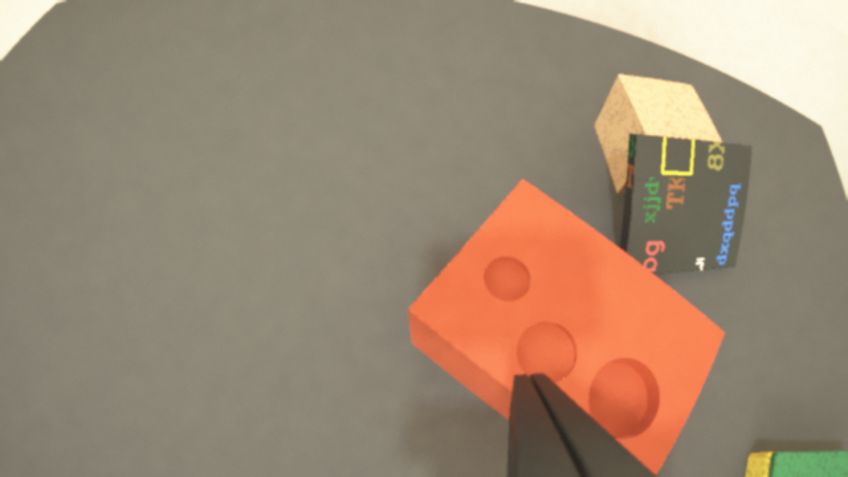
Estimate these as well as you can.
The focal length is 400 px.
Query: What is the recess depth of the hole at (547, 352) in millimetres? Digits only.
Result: 3
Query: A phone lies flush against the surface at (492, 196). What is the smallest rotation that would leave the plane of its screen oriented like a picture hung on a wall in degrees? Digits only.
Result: 90
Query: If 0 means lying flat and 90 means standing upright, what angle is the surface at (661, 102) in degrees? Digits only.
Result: 0
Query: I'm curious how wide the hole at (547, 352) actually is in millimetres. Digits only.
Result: 23
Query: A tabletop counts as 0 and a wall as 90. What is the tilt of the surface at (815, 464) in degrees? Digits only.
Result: 0
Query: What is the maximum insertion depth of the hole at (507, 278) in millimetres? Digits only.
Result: 4
